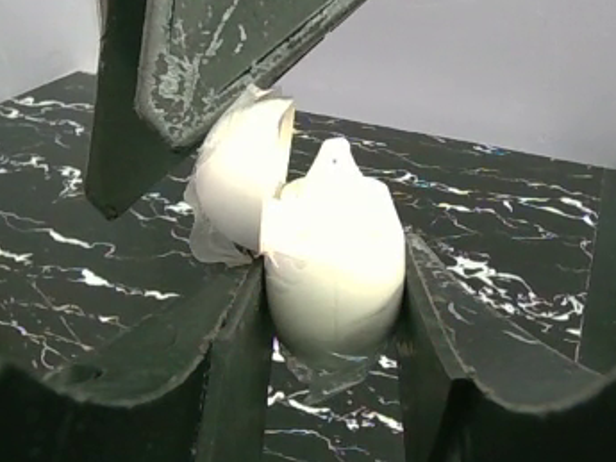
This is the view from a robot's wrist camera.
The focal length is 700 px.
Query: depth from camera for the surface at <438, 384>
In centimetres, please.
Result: Approximately 7.4 centimetres.
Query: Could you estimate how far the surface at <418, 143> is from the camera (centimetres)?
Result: About 77.5 centimetres from the camera.
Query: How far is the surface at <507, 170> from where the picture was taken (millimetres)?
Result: The surface at <507, 170> sits about 720 millimetres away.
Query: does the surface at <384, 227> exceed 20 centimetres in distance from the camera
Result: Nope
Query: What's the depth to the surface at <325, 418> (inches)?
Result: Its depth is about 17.1 inches.
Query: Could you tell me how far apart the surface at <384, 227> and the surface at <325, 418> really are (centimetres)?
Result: My estimate is 33.6 centimetres.
